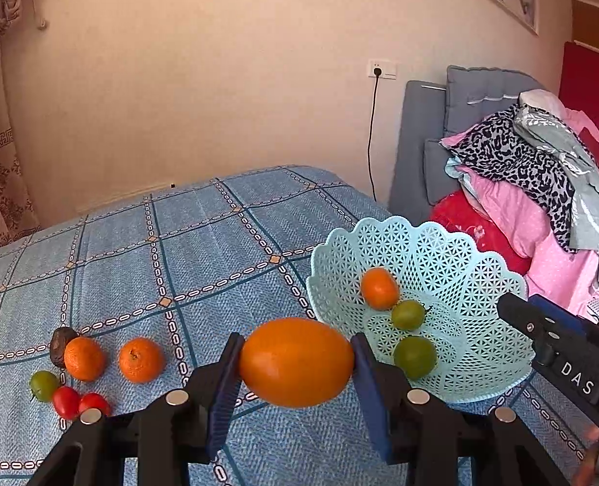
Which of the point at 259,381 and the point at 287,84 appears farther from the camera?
the point at 287,84

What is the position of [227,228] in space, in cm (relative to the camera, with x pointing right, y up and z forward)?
(-9.5, 2.0, 38.8)

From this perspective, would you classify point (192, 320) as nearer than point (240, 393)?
No

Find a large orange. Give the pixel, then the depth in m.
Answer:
(297, 361), 0.097 m

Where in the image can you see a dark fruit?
(61, 337)

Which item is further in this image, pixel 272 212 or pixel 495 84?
pixel 495 84

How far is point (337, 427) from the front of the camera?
187 mm

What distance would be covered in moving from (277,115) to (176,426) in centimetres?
122.1

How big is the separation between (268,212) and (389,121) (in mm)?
1240

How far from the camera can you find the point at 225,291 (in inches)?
11.80

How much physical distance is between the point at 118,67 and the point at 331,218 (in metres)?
0.94

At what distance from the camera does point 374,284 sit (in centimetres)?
26.4

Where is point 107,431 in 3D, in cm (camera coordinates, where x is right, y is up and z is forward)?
(-5.4, -5.1, 5.8)

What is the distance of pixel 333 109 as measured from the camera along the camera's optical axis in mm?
1236

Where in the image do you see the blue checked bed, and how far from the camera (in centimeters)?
(182,269), 32.1 centimeters

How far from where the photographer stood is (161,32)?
76.0cm

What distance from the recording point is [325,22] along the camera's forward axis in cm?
98.6

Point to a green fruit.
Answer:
[44, 384]

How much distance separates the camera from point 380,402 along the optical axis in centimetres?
7.5

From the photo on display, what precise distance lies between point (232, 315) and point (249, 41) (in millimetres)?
1056

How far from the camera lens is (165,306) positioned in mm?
276
